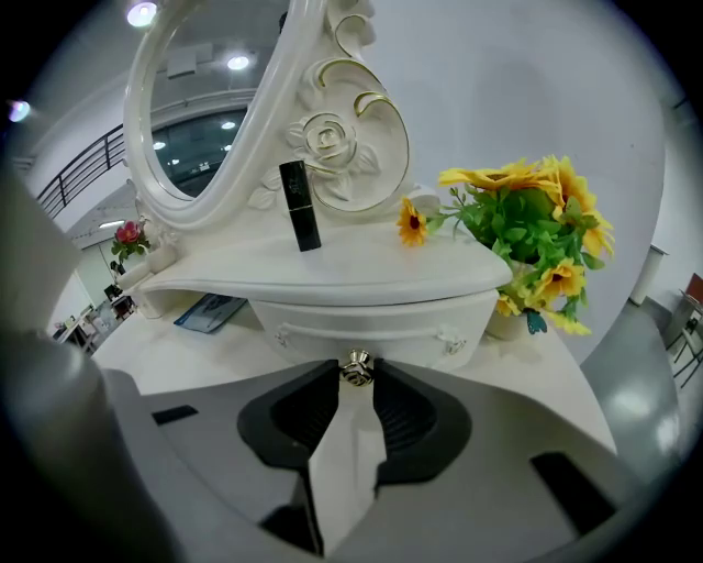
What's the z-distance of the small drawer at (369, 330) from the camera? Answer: 0.10 meters
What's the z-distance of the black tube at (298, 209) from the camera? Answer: 0.12 meters
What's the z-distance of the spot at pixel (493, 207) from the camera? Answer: 0.10 meters
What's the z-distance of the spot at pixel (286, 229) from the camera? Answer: 0.22 meters
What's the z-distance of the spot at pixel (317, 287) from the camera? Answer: 0.09 meters
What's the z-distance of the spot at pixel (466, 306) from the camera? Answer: 0.08 meters
